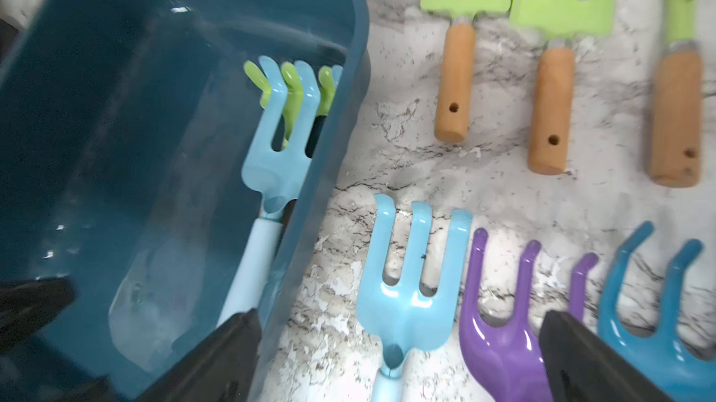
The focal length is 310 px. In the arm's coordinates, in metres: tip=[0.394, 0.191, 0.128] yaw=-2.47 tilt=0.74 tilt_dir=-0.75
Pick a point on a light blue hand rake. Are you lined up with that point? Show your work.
Light blue hand rake: pixel (409, 318)
Spot straight below the gripper: (416, 288)
Offset right in the image ≈ -0.005 m
Offset up in the image ≈ -0.016 m
Image right, in the arm's axes = (cos(yaw), sin(yaw)) = (cos(-2.47), sin(-2.47)) = (-0.783, -0.622)
Image up, in the arm's axes = (-sin(yaw), cos(yaw)) = (0.622, -0.783)
Move = offset right * image right + offset up * image up = -0.005 * (-0.783, -0.622) + (-0.016) * (0.622, -0.783) = (-0.006, 0.016) m
New position = tip + move = (0.394, 0.191) + (-0.006, 0.016) = (0.388, 0.207) m
Length of the move = sqrt((-0.006)^2 + 0.016^2) = 0.017 m
Lined up (within 0.02 m)? 0.017 < 0.02, so yes
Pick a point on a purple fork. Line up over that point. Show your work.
Purple fork: pixel (503, 358)
Spot straight below the gripper: (416, 288)
Offset right in the image ≈ 0.051 m
Offset up in the image ≈ -0.035 m
Image right, in the arm's axes = (cos(yaw), sin(yaw)) = (cos(-2.47), sin(-2.47)) = (-0.783, -0.622)
Image up, in the arm's axes = (-sin(yaw), cos(yaw)) = (0.622, -0.783)
Move = offset right * image right + offset up * image up = 0.051 * (-0.783, -0.622) + (-0.035) * (0.622, -0.783) = (-0.062, -0.004) m
New position = tip + move = (0.394, 0.191) + (-0.062, -0.004) = (0.332, 0.187) m
Length of the move = sqrt((-0.062)^2 + (-0.004)^2) = 0.062 m
Lined up already (within 0.02 m)? 0.062 >= 0.02, so no
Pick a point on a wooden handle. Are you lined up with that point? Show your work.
Wooden handle: pixel (457, 66)
Spot straight below the gripper: (416, 288)
Offset right in the image ≈ 0.032 m
Offset up in the image ≈ 0.138 m
Image right, in the arm's axes = (cos(yaw), sin(yaw)) = (cos(-2.47), sin(-2.47)) = (-0.783, -0.622)
Image up, in the arm's axes = (-sin(yaw), cos(yaw)) = (0.622, -0.783)
Move = offset right * image right + offset up * image up = 0.032 * (-0.783, -0.622) + 0.138 * (0.622, -0.783) = (0.061, -0.128) m
New position = tip + move = (0.394, 0.191) + (0.061, -0.128) = (0.455, 0.063) m
Length of the move = sqrt(0.061^2 + (-0.128)^2) = 0.142 m
Lined up (within 0.02 m)? 0.142 >= 0.02, so no
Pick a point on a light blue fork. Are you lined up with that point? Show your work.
Light blue fork: pixel (273, 171)
Spot straight below the gripper: (416, 288)
Offset right in the image ≈ -0.093 m
Offset up in the image ≈ 0.070 m
Image right, in the arm's axes = (cos(yaw), sin(yaw)) = (cos(-2.47), sin(-2.47)) = (-0.783, -0.622)
Image up, in the arm's axes = (-sin(yaw), cos(yaw)) = (0.622, -0.783)
Move = offset right * image right + offset up * image up = -0.093 * (-0.783, -0.622) + 0.070 * (0.622, -0.783) = (0.116, 0.003) m
New position = tip + move = (0.394, 0.191) + (0.116, 0.003) = (0.510, 0.194) m
Length of the move = sqrt(0.116^2 + 0.003^2) = 0.116 m
Lined up (within 0.02 m)? 0.116 >= 0.02, so no
